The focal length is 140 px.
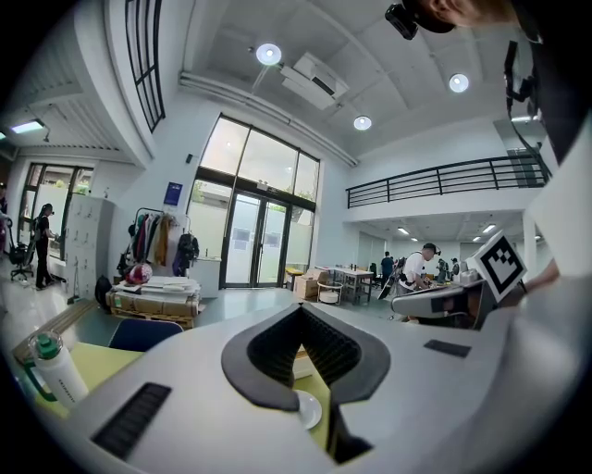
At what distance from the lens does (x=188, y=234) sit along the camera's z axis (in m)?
2.110

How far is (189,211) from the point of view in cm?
260.4

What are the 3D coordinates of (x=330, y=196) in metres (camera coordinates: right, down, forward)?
(1.109, -1.330, 4.577)

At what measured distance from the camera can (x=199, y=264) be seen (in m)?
2.299

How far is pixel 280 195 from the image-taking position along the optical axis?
3864 millimetres

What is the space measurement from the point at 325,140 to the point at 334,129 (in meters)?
0.882

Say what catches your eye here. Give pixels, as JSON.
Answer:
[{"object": "plate", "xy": [308, 407]}]

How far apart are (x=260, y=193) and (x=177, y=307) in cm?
304.4

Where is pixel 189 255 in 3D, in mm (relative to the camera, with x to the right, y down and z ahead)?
(-1890, 333, 2072)

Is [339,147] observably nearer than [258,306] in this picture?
No

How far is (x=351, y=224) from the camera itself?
204.37 inches

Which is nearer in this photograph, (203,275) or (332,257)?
(203,275)

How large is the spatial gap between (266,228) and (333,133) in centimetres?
412.8

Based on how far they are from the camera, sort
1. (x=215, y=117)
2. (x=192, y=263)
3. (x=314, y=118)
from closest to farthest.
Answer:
(x=192, y=263) < (x=215, y=117) < (x=314, y=118)

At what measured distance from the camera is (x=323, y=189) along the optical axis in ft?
14.499

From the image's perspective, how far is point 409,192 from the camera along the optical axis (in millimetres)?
3366

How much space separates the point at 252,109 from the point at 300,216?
11.078 feet

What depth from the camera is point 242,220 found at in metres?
3.315
